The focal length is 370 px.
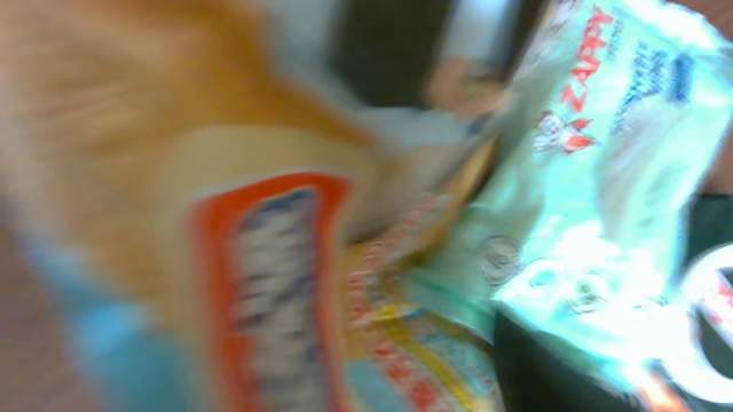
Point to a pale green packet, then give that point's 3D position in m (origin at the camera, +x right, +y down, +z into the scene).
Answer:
[596,172], at (0.073, -0.010, 0.115)

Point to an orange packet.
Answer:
(263, 275)

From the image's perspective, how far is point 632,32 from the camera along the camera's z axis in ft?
0.406

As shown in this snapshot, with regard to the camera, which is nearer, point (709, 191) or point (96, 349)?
point (96, 349)

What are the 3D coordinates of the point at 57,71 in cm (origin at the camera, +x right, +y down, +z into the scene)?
(-9.1, -4.0, 11.0)

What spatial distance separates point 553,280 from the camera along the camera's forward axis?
0.351 ft

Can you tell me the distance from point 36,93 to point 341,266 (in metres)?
0.104

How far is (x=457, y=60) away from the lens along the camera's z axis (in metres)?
0.128

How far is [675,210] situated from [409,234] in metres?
0.083

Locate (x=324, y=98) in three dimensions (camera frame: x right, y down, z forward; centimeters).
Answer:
(-1.3, -3.5, 12.2)

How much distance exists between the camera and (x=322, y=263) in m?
0.117

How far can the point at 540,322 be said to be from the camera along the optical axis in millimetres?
107

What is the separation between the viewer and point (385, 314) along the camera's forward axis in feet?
0.359

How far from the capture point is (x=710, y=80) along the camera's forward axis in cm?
12.1

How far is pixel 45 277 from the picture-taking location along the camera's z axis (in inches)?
4.43

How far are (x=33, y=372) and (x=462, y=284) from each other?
0.137 m

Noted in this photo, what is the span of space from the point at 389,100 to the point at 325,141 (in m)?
0.026
